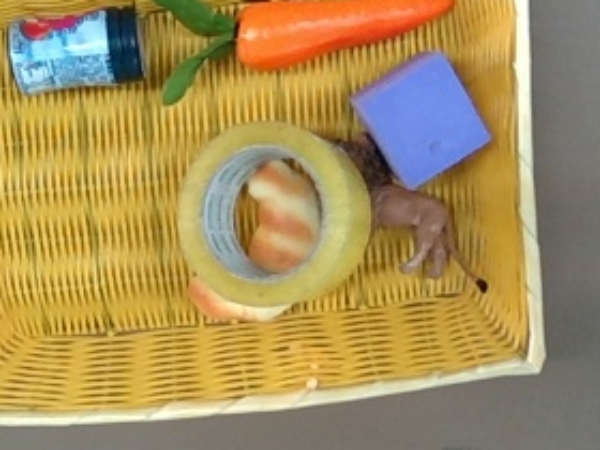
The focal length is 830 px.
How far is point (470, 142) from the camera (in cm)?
49.5
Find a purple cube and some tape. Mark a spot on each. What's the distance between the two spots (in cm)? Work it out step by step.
Purple cube: at (418, 116), depth ~ 49.8 cm
Tape: at (208, 241), depth ~ 50.7 cm
Offset in the image plane ~ 14.7 cm
Depth offset = 50.7 - 49.8 = 0.9 cm
Total distance = sqrt(offset in the image plane**2 + depth offset**2) = sqrt(14.7**2 + 0.9**2) = 14.7 cm
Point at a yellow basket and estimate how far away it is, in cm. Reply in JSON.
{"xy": [52, 273], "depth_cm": 57.5}
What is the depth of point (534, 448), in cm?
59.6
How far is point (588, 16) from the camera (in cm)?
54.5
